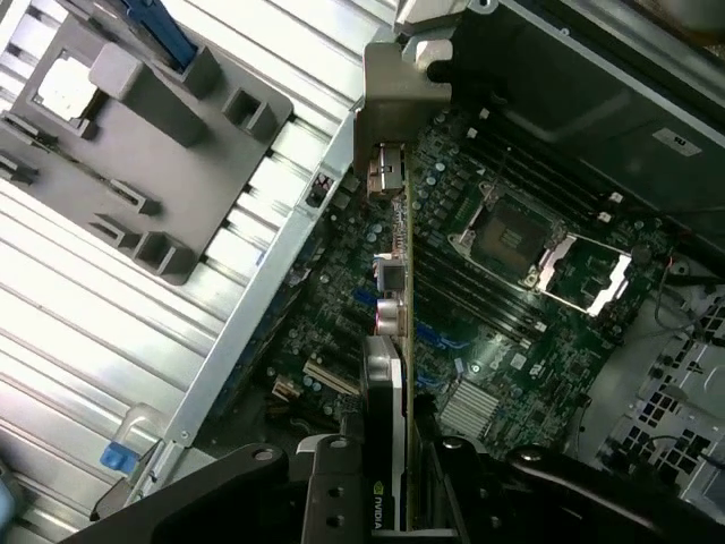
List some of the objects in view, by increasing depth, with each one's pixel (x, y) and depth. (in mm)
1. blue plastic connector: [118, 457], 273 mm
2. green computer motherboard: [528, 278], 416 mm
3. gray plastic holder: [158, 158], 420 mm
4. silver heatsink: [469, 410], 423 mm

